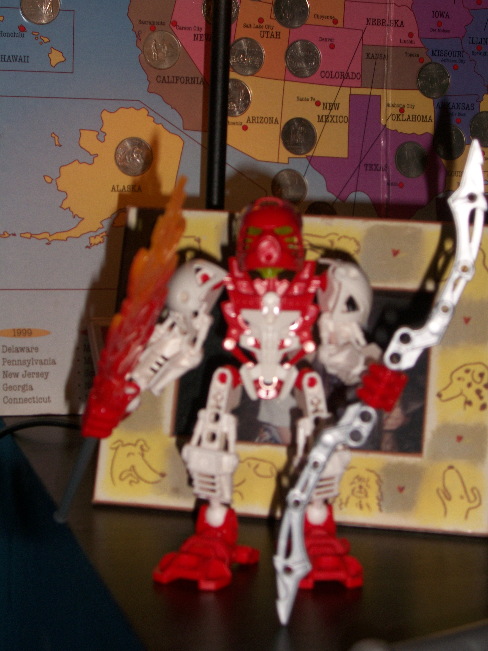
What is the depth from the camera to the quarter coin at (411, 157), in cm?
103.6
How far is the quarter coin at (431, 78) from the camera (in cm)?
104.6
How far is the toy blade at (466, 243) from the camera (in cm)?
55.7
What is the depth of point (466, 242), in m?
0.553
